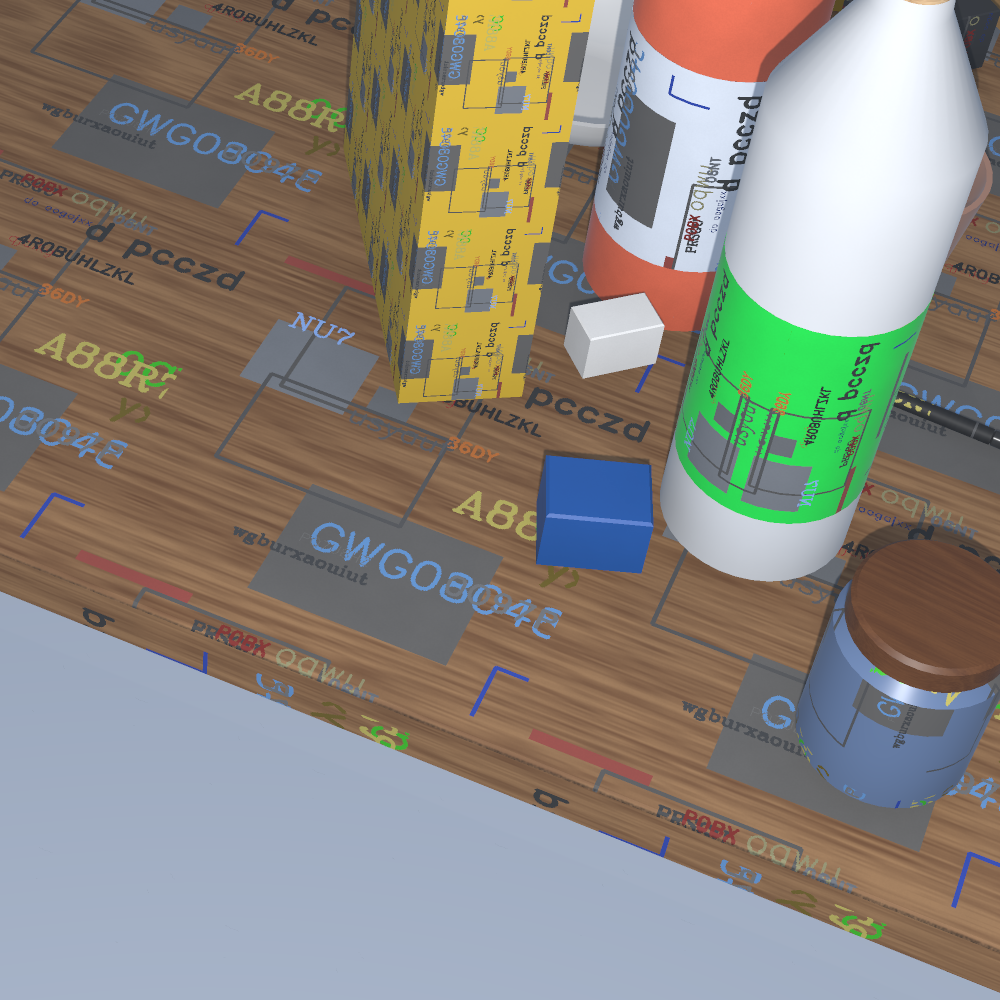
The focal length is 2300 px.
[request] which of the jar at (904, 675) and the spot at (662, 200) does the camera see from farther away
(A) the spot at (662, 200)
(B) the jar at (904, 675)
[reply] A
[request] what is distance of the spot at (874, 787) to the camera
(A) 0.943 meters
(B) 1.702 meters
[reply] A
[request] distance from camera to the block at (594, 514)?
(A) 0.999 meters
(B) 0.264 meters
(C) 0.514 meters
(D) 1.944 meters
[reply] A
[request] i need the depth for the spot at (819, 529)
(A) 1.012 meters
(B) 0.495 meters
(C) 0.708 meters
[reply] A
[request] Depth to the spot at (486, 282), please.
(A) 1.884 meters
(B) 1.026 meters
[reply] B
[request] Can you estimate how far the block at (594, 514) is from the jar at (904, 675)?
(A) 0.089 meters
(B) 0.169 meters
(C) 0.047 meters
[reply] B
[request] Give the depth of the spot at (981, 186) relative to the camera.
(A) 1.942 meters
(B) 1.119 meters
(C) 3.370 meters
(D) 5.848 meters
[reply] B
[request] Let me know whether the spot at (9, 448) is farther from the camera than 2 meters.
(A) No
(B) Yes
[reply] A
